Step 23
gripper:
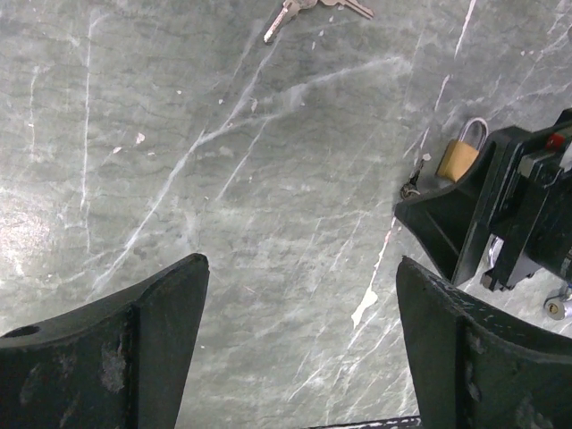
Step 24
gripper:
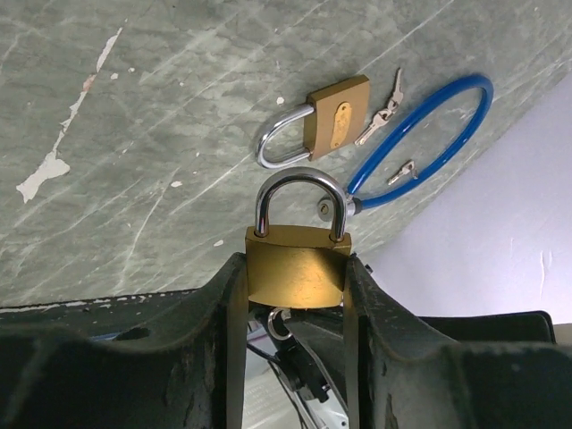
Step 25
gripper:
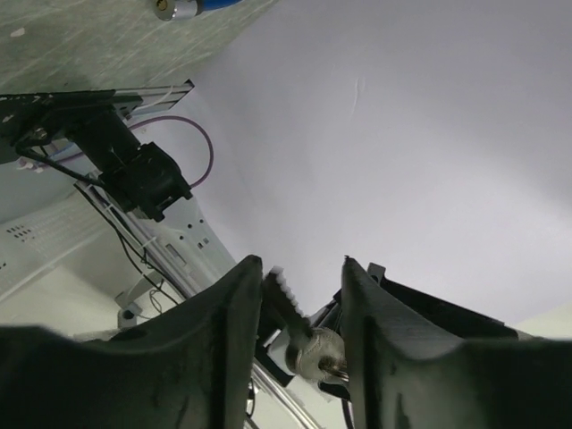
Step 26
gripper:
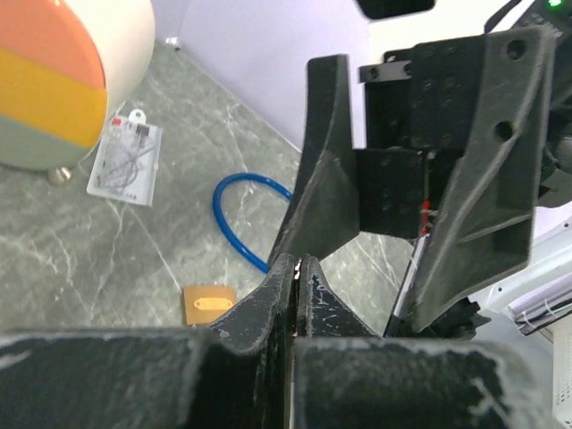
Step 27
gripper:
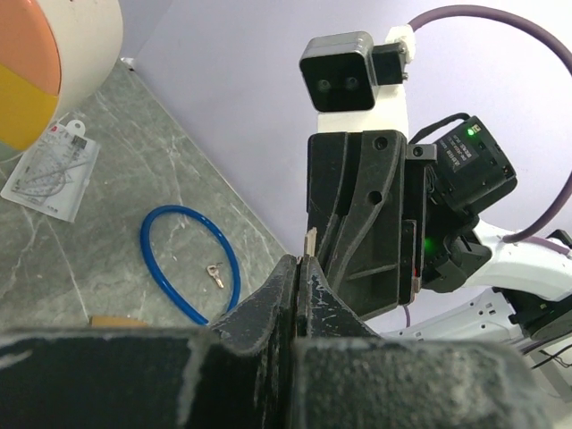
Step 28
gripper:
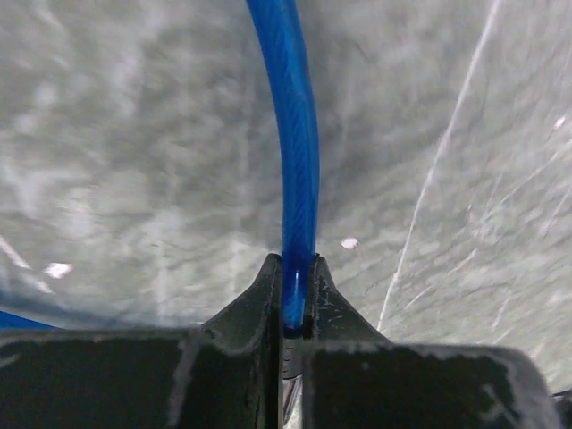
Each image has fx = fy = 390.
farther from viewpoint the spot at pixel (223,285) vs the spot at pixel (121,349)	The spot at pixel (223,285)
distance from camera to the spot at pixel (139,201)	138 mm
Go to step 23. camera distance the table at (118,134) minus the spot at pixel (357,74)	-40 mm
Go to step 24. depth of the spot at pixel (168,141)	250 mm
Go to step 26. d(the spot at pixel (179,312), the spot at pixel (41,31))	321 mm
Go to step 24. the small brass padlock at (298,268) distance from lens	132 mm
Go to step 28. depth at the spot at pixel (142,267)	155 mm
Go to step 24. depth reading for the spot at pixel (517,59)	431 mm
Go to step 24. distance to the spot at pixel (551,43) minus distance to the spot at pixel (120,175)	202 mm
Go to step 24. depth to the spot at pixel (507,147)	660 mm
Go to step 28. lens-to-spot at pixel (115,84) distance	116 mm
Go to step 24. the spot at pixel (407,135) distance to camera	424 mm
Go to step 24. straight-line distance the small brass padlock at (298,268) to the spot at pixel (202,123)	156 mm
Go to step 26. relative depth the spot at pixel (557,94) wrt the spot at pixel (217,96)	-604 mm
